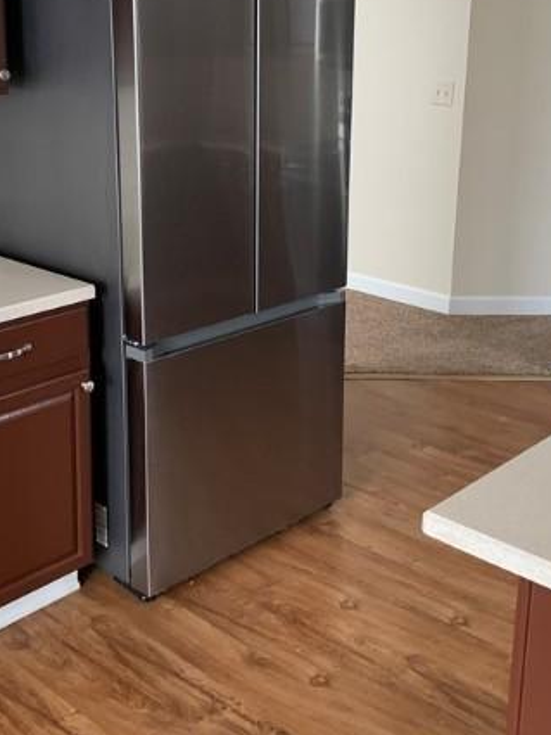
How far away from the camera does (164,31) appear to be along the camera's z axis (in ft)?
7.42

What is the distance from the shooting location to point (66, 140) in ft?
8.02

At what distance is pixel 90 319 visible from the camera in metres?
2.55

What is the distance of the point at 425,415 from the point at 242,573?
1346 mm

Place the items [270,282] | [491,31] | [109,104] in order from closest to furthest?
[109,104], [270,282], [491,31]

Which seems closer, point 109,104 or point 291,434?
point 109,104

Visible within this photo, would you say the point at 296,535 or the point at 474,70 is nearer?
the point at 296,535

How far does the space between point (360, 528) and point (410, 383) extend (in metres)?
1.27

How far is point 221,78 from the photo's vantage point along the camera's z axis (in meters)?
2.42

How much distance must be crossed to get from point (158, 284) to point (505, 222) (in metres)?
2.97

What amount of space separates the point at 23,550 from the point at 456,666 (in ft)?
3.59

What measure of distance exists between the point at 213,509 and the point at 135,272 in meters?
0.75

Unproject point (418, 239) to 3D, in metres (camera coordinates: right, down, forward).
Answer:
(0.74, -0.66, 5.17)

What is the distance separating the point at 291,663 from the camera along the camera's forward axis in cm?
254

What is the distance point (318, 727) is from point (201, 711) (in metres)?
0.27

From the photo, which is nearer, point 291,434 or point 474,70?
point 291,434

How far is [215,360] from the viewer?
8.72ft

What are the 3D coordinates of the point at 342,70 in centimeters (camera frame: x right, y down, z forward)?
(19, -83, 274)

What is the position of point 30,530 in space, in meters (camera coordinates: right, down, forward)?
(-0.61, 0.40, 2.51)

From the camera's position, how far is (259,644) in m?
2.60

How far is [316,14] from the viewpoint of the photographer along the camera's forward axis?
262 cm

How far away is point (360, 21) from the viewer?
16.6ft

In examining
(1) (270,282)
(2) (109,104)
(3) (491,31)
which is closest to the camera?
(2) (109,104)
